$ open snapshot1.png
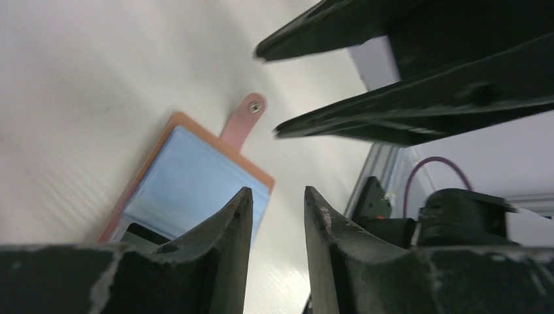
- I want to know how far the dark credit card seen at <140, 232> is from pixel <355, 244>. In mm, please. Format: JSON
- {"answer_mm": 143}
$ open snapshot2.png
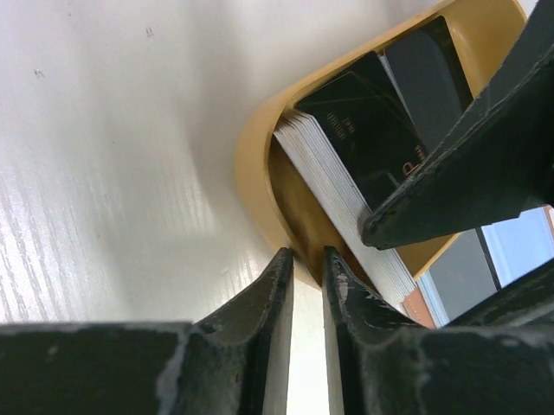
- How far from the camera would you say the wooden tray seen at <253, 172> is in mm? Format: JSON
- {"answer_mm": 152}
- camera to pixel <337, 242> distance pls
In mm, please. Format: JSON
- {"answer_mm": 159}
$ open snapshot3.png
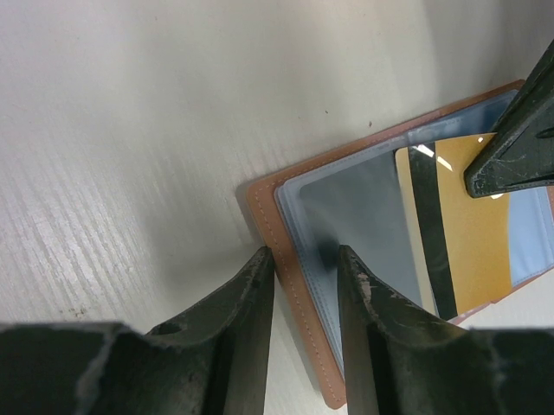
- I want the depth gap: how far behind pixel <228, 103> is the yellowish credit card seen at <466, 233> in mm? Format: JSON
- {"answer_mm": 23}
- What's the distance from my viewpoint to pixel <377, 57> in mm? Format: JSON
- {"answer_mm": 159}
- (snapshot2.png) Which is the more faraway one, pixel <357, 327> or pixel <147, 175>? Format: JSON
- {"answer": "pixel <147, 175>"}
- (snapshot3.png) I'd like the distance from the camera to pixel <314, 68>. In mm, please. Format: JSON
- {"answer_mm": 152}
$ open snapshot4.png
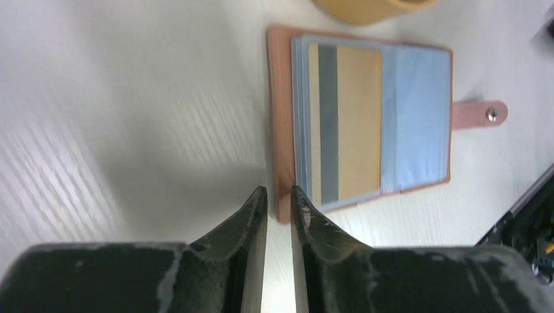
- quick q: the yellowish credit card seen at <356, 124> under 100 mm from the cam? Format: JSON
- {"answer": false}
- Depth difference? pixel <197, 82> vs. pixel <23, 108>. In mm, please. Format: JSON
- {"answer_mm": 28}
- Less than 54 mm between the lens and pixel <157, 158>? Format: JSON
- {"answer": false}
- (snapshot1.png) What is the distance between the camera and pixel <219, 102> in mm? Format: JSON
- {"answer_mm": 241}
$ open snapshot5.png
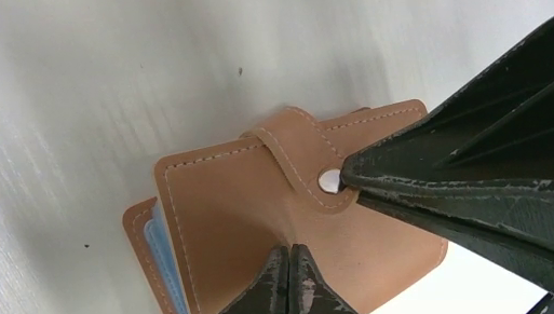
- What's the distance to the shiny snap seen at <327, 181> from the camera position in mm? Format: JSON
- {"answer_mm": 152}
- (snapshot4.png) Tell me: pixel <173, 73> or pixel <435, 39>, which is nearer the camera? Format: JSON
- {"answer": "pixel <173, 73>"}
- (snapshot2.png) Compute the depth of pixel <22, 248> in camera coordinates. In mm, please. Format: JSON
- {"answer_mm": 142}
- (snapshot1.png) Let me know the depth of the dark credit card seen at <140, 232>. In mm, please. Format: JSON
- {"answer_mm": 169}
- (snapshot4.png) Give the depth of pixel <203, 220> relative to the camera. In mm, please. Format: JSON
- {"answer_mm": 138}
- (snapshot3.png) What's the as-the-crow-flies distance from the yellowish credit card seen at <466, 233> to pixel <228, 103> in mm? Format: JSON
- {"answer_mm": 121}
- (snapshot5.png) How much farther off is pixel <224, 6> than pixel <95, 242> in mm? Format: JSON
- {"answer_mm": 21}
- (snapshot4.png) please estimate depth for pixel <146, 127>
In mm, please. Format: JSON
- {"answer_mm": 121}
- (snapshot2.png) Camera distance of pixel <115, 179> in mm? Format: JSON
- {"answer_mm": 153}
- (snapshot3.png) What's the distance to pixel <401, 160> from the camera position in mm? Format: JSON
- {"answer_mm": 157}
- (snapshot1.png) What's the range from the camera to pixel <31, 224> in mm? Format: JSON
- {"answer_mm": 141}
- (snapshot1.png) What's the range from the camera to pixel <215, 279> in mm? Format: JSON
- {"answer_mm": 63}
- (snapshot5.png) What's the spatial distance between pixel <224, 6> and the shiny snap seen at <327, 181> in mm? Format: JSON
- {"answer_mm": 68}
